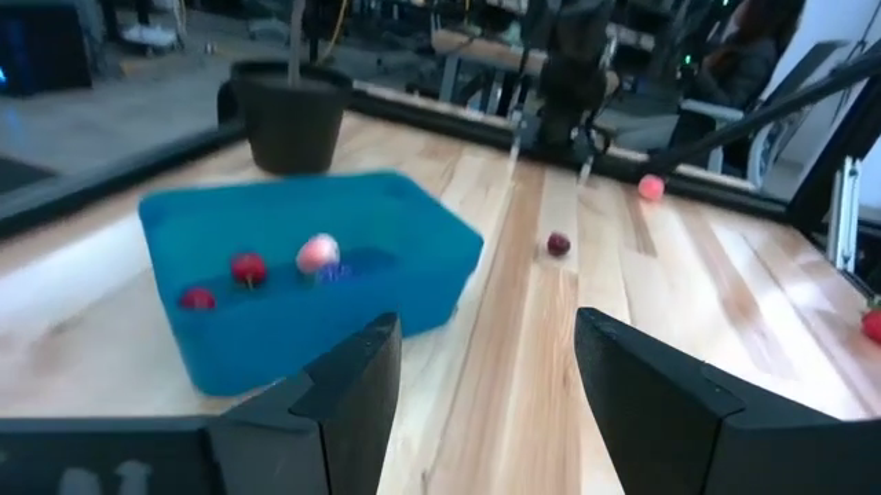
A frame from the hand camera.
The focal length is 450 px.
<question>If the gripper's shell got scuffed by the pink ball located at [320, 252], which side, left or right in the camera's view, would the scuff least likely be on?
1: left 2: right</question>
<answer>2: right</answer>
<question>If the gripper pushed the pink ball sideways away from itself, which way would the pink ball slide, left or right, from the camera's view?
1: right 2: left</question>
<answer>2: left</answer>
